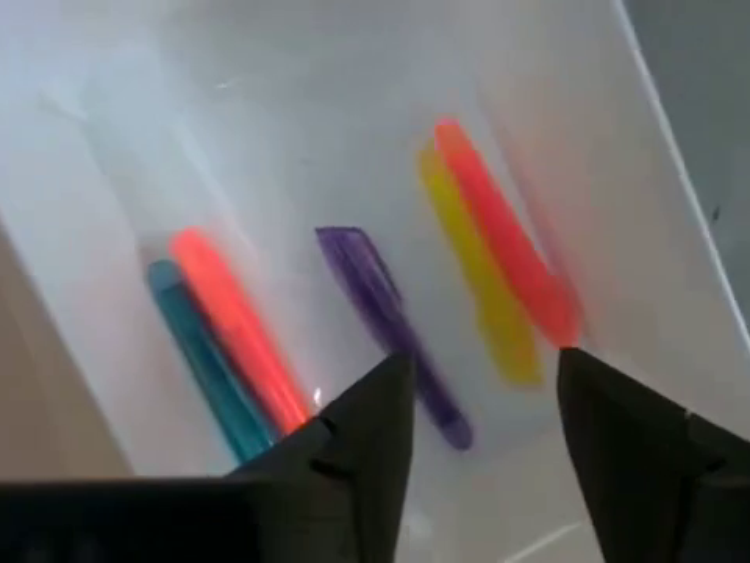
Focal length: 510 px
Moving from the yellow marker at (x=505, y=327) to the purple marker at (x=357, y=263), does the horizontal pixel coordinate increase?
No
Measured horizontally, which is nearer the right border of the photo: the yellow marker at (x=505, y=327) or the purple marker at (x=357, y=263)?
The yellow marker
